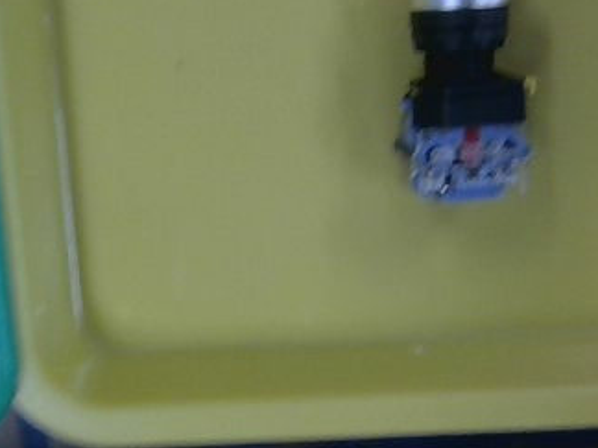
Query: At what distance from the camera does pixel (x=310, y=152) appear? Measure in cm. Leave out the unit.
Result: 28.8
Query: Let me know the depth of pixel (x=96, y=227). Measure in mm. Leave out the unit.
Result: 287
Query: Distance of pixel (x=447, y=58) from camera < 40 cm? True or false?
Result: True
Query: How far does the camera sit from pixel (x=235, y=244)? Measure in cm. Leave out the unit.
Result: 29.3
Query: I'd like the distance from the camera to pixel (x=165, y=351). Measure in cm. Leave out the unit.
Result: 29.7
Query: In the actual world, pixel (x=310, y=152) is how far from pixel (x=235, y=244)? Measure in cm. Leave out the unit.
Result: 4.0
